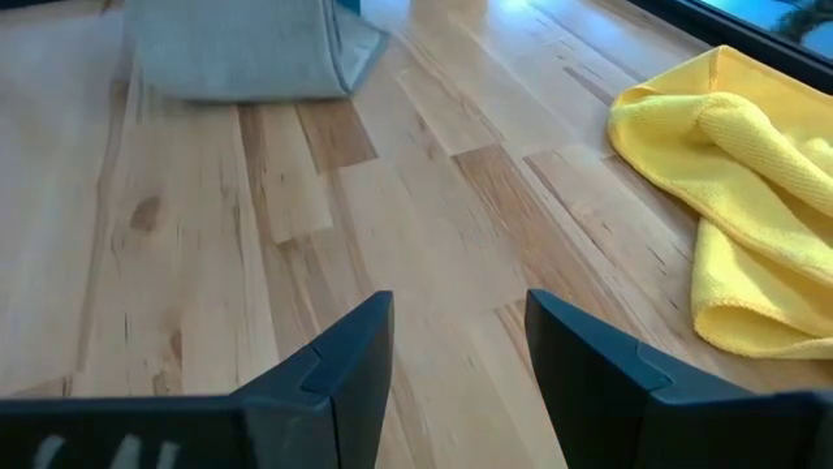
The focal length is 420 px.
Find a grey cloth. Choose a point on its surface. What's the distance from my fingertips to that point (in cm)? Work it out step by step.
Where the fingertips would meet: pixel (464, 307), depth ≈ 10.9 cm
Grey cloth: pixel (224, 50), depth ≈ 31.8 cm
Ahead = object depth - fingertip depth = 31.8 - 10.9 = 20.9 cm
Right of the fingertips ≈ -16.1 cm
Down from the fingertips ≈ -15.9 cm
Distance = √(ahead² + right² + down²) = √(20.9² + (-16.1)² + (-15.9)²) = 30.8 cm
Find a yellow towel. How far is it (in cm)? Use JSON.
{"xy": [721, 128], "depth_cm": 25.3}
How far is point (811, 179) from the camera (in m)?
0.22
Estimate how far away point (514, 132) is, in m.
0.30
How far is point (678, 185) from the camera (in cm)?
25.0
